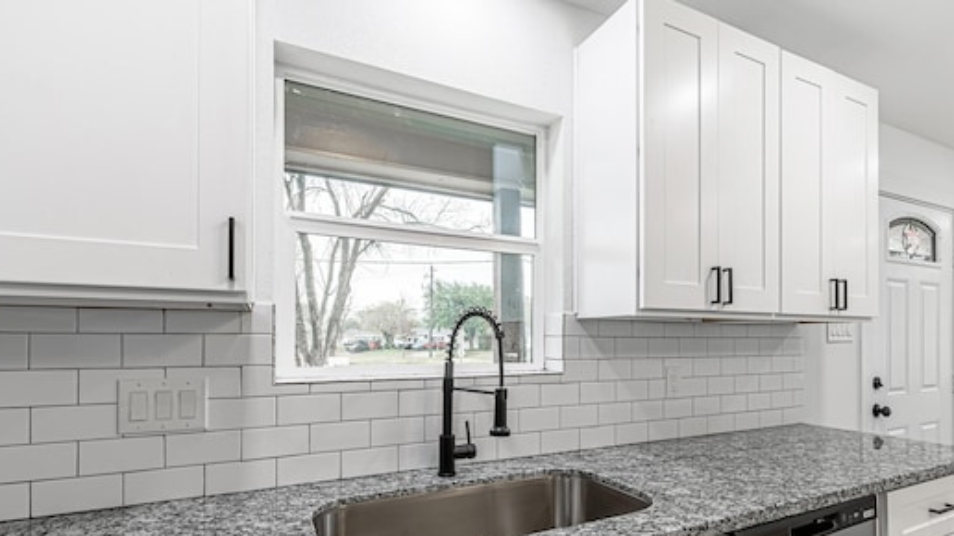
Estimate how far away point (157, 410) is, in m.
1.279
